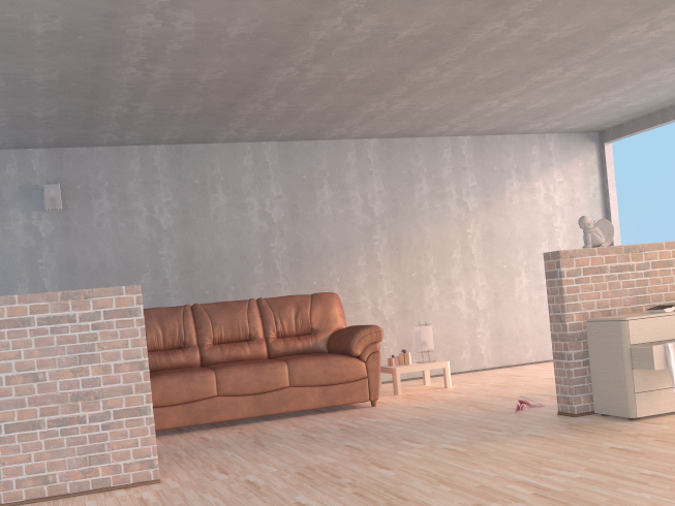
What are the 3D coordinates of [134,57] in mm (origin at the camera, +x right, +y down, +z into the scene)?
(-1229, -1189, 5747)

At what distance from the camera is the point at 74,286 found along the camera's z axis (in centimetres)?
834

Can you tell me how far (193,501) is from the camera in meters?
4.29

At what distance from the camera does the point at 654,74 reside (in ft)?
24.4

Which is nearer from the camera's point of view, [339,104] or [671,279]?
[671,279]

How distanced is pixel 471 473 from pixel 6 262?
5.36 m

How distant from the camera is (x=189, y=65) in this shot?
19.8 ft

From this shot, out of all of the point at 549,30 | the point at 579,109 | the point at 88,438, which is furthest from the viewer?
the point at 579,109

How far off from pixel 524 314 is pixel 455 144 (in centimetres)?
195

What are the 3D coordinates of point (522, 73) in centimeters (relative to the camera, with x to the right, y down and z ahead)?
(142, -137, 703)

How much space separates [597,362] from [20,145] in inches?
208

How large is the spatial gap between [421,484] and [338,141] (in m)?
5.54

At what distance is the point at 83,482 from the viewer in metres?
4.75

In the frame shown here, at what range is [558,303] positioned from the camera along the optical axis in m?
5.75

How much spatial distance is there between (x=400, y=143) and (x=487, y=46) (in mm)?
3267

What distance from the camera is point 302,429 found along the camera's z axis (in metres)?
6.40

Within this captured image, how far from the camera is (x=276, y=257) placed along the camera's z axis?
8.92 m

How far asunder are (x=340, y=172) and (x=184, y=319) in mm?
2435

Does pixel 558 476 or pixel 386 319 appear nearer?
pixel 558 476

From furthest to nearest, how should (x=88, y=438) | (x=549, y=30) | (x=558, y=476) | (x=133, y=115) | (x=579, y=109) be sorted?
(x=579, y=109) > (x=133, y=115) > (x=549, y=30) > (x=88, y=438) > (x=558, y=476)

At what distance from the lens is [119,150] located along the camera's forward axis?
28.1 feet

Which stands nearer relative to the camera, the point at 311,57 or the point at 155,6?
the point at 155,6

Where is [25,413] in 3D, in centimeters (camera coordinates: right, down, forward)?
(-158, 82, 470)
